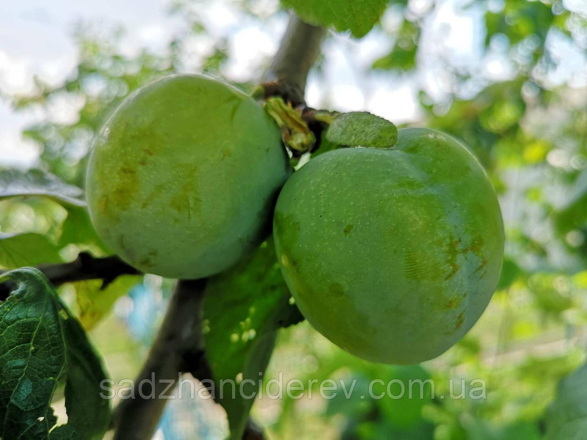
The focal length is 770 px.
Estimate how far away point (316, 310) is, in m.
0.148
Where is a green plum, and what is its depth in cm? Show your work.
Position in the image: (391, 244)
Edges: (300, 306), (488, 181)
Apparent size = sqrt((488 - 300)^2 + (306 - 181)^2) = 226 px
Physical size ≈ 4.2 cm
Depth = focal length * physical size / apparent size = 770 * 4.2 / 226 = 14.3 cm
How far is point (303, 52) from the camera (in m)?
0.190
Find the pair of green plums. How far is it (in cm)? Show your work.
Position in the image: (327, 216)
Edges: (95, 149), (497, 281)
Apparent size = sqrt((497 - 95)^2 + (281 - 149)^2) = 423 px
Physical size ≈ 8.2 cm
Depth = focal length * physical size / apparent size = 770 * 8.2 / 423 = 14.9 cm
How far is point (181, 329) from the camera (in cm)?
17.5
